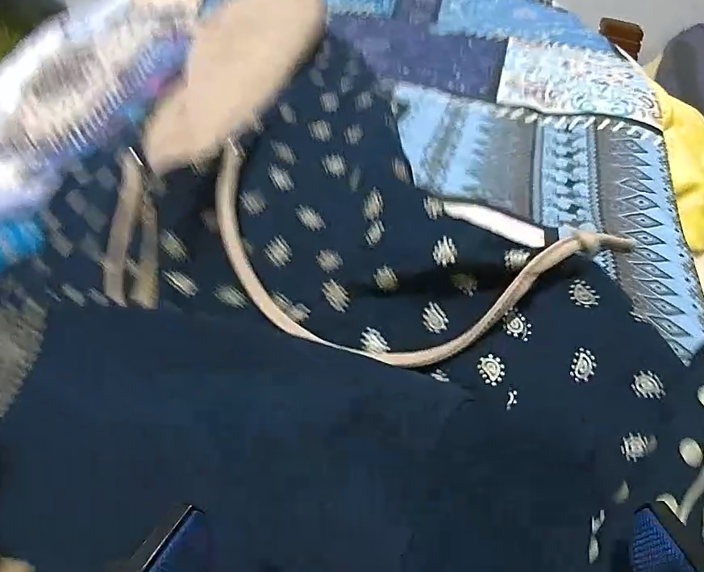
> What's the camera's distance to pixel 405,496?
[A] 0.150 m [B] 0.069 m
A
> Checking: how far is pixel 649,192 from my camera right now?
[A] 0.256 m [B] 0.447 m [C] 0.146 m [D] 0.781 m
A
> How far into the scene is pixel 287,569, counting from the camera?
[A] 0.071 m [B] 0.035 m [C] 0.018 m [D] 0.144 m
D
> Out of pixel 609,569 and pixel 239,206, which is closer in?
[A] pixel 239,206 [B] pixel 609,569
B
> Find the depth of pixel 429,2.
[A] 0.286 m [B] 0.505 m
B
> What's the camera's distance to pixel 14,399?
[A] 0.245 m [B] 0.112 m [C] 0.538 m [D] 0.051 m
A
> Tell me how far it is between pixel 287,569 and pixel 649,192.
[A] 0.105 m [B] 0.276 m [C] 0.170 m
B
